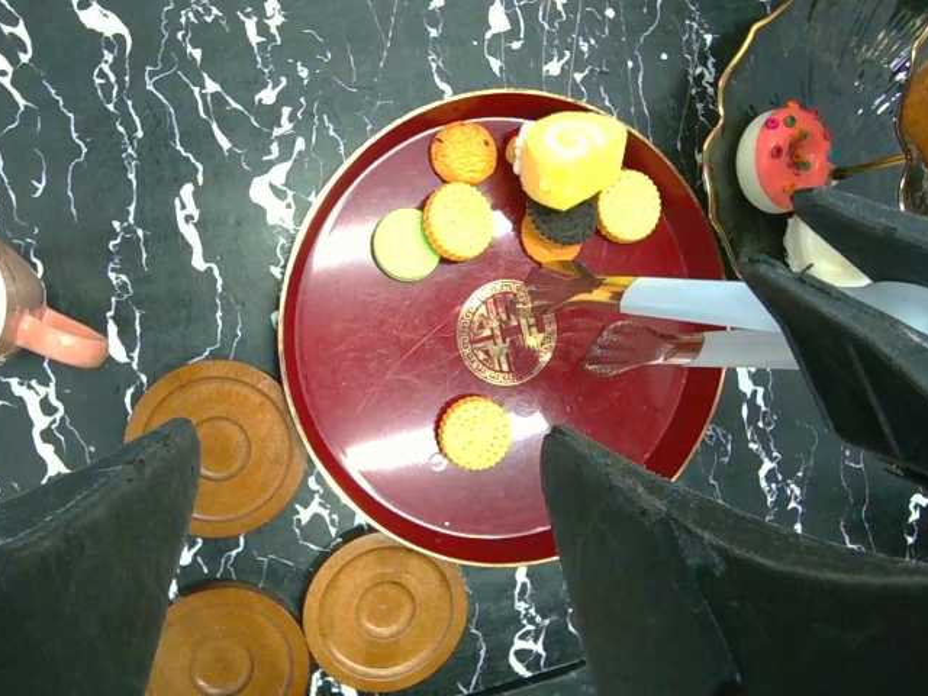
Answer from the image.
Input: How far left or right should I steer the arm to line up with the tray at 377,369?
Output: 0.3 cm to the right.
Input: Would the gripper still be short of the tray at 377,369 after advancing 7 cm in the direction it points? Return a boolean.
Output: True
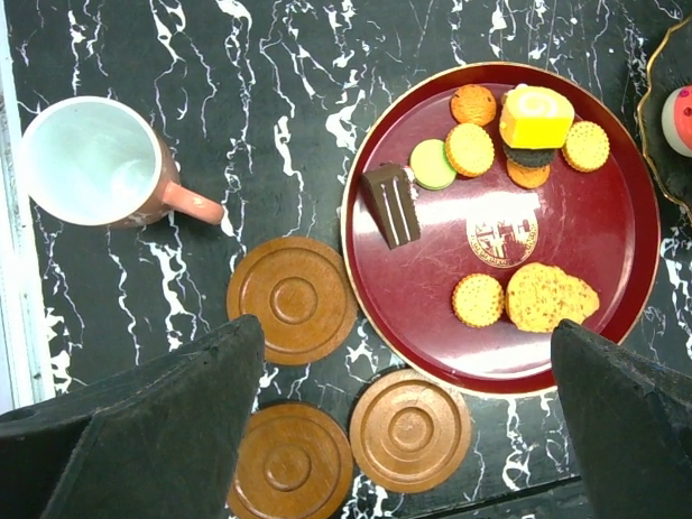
Input: How far left or right should I steer the arm to line up with the cookie at 472,100?
Output: 5.7 cm to the right.
Input: Would the gripper still be short of the cookie at 472,100 after advancing 70 cm in the direction it points? Return a boolean.
Output: False
